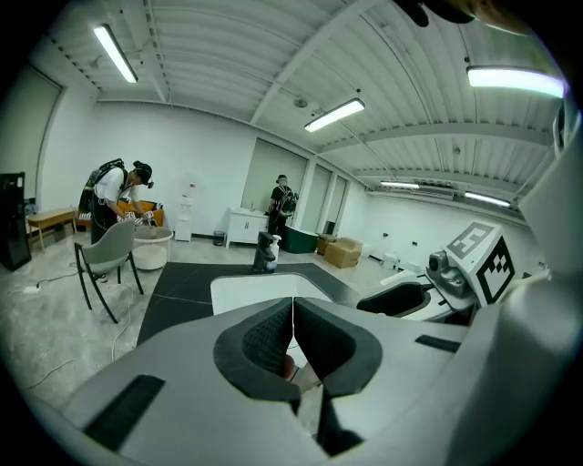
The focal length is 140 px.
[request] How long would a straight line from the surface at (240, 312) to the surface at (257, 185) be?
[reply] Approximately 12.2 feet
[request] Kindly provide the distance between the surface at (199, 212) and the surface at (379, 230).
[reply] Approximately 20.3 feet
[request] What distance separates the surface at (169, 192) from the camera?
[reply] Approximately 7.9 feet
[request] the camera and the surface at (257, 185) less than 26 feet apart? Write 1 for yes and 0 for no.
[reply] 1
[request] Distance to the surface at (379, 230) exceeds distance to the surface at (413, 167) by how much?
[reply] Approximately 7.0 feet
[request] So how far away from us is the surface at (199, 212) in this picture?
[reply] Approximately 9.3 feet
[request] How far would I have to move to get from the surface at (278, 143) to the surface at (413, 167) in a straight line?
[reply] Approximately 12.8 feet
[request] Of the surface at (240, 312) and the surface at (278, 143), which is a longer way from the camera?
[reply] The surface at (278, 143)
